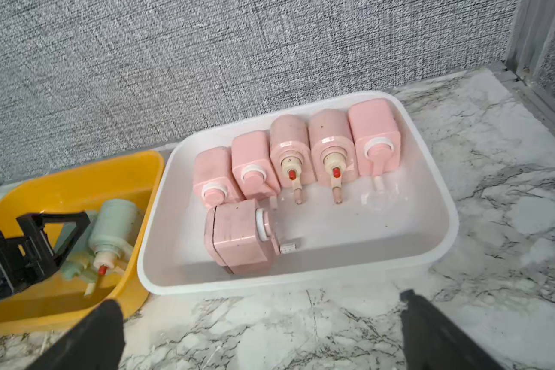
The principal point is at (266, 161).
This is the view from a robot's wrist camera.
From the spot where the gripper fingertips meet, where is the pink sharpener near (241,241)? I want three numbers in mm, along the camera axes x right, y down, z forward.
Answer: (-22, 39, 223)
